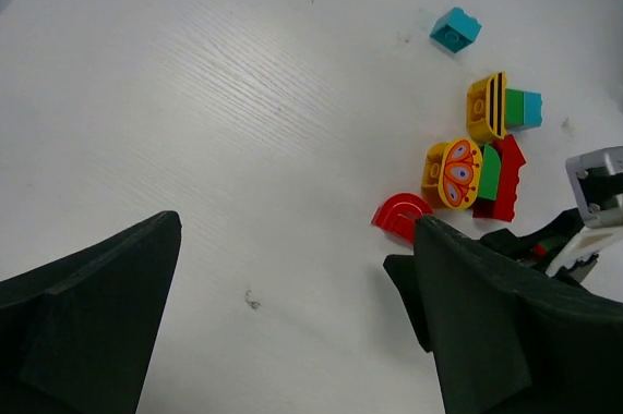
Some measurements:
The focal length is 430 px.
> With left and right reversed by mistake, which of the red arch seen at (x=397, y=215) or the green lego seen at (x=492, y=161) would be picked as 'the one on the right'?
the red arch
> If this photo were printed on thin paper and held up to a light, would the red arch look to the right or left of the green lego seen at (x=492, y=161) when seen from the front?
left
